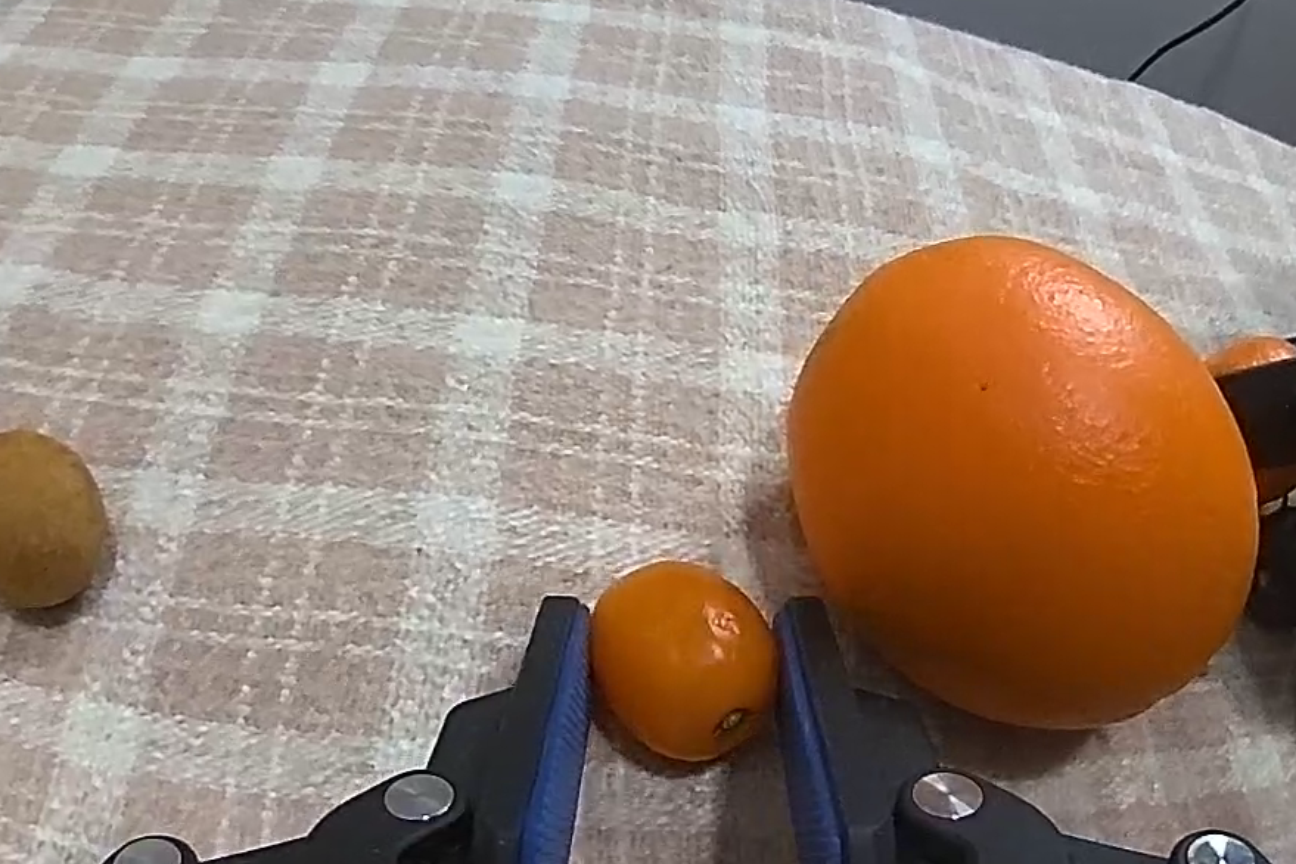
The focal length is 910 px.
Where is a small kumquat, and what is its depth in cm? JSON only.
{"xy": [680, 659], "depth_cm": 11.0}
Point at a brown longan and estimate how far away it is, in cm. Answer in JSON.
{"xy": [22, 519], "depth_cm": 10.0}
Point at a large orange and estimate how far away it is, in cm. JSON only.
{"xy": [1019, 481], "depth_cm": 10.2}
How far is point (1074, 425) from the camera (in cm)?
10.2
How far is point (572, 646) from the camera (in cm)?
10.9
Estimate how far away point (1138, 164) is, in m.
0.252
